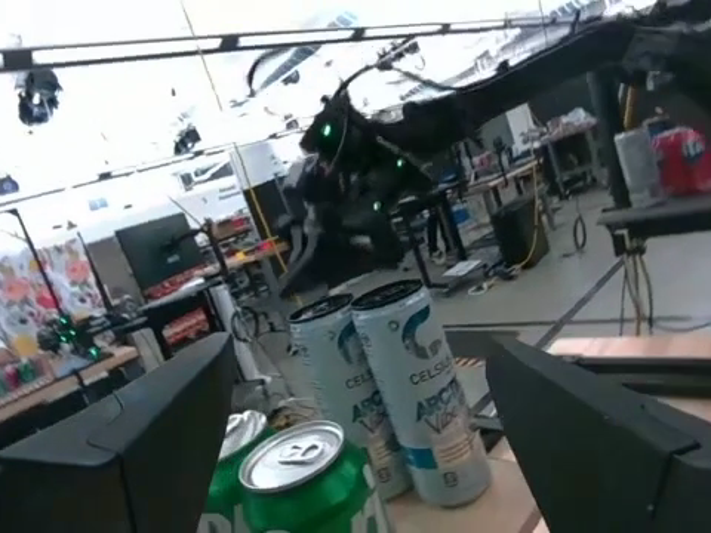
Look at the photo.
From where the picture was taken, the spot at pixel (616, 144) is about 100 cm away.
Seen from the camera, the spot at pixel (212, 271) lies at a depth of 345 cm.
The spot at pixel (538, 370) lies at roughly 9 cm from the camera.
